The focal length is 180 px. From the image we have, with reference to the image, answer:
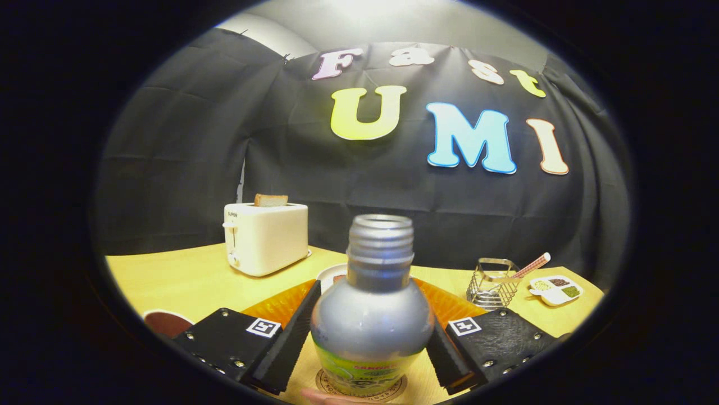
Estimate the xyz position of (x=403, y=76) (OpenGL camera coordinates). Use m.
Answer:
(0.166, 0.648, -0.567)

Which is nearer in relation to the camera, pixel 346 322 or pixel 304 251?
pixel 346 322

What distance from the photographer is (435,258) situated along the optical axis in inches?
21.73

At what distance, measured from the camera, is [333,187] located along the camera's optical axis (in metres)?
0.653

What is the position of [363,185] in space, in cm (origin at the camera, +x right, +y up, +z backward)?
(-0.1, 9.6, -62.0)

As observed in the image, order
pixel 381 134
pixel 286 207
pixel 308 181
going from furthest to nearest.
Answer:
pixel 308 181, pixel 381 134, pixel 286 207

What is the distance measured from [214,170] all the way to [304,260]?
713 millimetres

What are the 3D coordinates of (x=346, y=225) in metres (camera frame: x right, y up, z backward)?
(-0.062, -0.061, -0.641)

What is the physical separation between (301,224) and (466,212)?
0.488 meters

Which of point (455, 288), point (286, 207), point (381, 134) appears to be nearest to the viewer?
point (455, 288)

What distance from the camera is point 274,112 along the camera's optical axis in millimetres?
754

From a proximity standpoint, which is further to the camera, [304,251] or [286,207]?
[304,251]

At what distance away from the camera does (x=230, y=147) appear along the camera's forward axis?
710 millimetres

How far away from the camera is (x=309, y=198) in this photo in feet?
2.246

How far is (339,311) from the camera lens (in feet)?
0.241

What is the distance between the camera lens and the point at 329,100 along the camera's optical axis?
659mm

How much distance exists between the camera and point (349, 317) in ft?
0.227

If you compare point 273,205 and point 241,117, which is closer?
point 273,205

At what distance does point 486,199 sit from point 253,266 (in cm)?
66.8

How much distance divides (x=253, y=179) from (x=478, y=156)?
97.1 cm

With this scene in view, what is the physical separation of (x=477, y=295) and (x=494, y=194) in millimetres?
415

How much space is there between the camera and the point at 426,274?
39.6 centimetres

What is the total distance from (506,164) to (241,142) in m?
1.207
